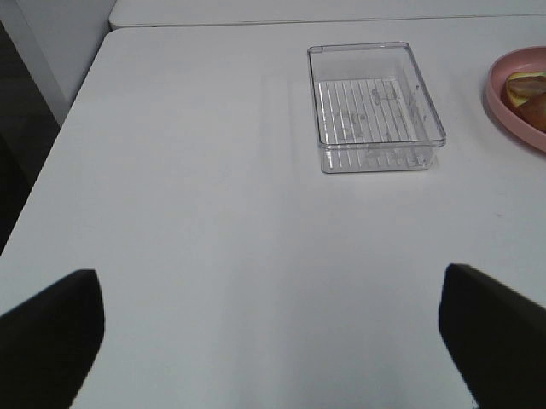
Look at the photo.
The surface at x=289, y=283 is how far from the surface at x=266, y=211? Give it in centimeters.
8.7 cm.

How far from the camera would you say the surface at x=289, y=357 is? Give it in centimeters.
34.8 cm.

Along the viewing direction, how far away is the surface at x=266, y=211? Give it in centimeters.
44.8 cm.

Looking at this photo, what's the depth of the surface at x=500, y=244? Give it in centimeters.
41.2 cm.

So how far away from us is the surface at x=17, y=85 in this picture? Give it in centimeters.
182.0 cm.

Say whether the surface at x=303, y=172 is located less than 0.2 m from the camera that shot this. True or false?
False.

